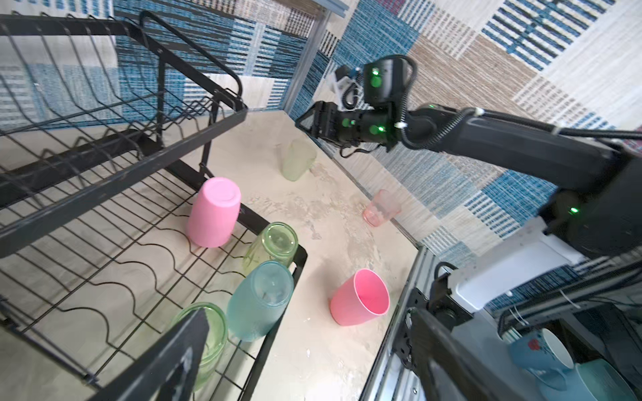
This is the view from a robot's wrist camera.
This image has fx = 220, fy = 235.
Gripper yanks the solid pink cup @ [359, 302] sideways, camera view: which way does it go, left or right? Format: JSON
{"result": "left"}
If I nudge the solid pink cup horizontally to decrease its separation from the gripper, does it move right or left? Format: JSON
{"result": "left"}
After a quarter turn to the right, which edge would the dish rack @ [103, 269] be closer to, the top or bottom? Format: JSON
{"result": "top"}
